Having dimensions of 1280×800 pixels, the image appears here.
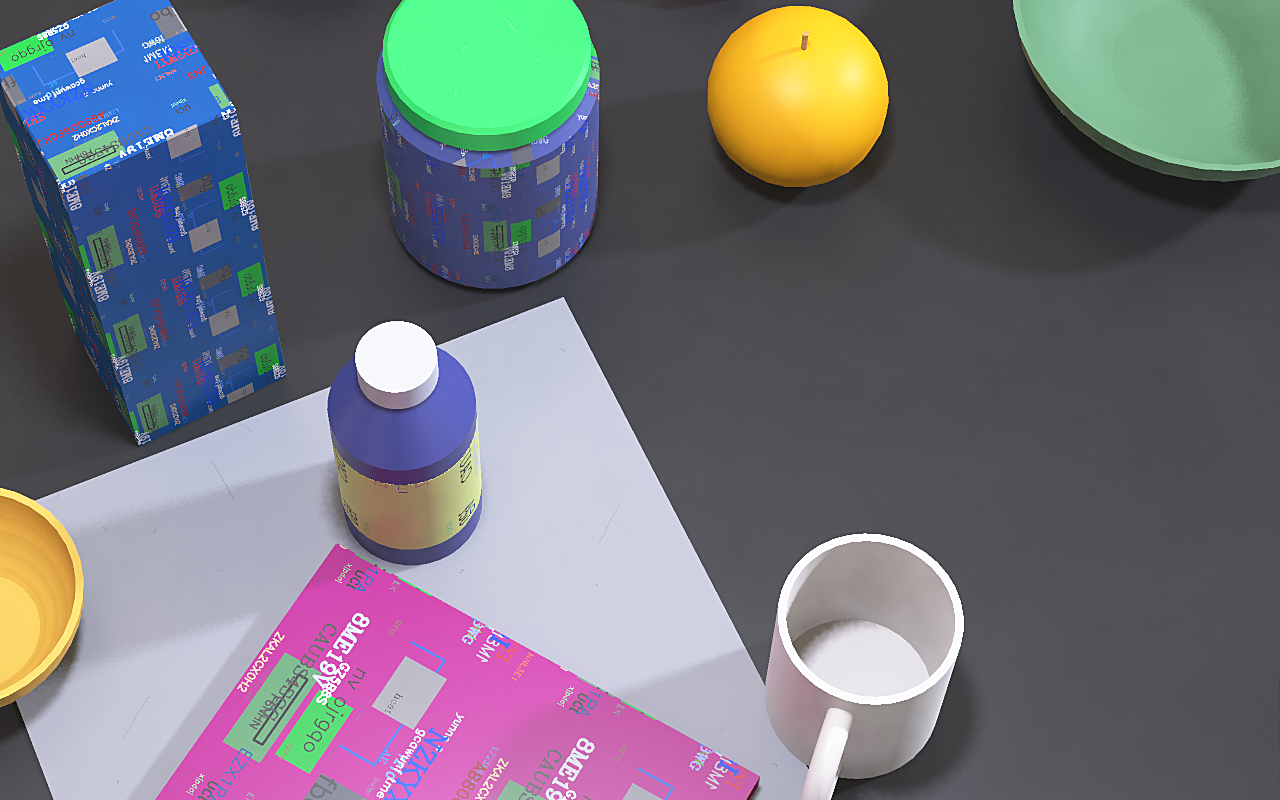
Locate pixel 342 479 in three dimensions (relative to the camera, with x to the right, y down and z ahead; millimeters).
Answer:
(-115, 31, 1055)

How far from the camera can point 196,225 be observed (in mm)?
1006

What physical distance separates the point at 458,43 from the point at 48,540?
0.829ft

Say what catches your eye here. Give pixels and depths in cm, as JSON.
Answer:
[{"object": "mug", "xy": [861, 646], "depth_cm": 107.5}, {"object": "bottle", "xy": [406, 446], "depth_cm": 101.3}]

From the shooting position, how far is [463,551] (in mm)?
1095

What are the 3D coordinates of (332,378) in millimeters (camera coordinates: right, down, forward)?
(-128, -9, 1133)

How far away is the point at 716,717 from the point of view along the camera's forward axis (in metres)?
1.064

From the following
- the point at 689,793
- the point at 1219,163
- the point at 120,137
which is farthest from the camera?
the point at 1219,163

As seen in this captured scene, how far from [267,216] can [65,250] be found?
15.8 centimetres

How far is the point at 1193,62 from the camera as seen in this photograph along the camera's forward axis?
3.984 ft

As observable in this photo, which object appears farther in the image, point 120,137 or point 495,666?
point 495,666

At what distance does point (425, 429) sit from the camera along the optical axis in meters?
1.012

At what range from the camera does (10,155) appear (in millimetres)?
1182

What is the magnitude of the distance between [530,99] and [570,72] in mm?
20

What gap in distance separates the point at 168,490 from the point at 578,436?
169 mm

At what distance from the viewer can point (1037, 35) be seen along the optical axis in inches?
47.01

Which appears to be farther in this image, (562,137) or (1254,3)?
(1254,3)

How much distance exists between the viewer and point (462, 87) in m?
1.061
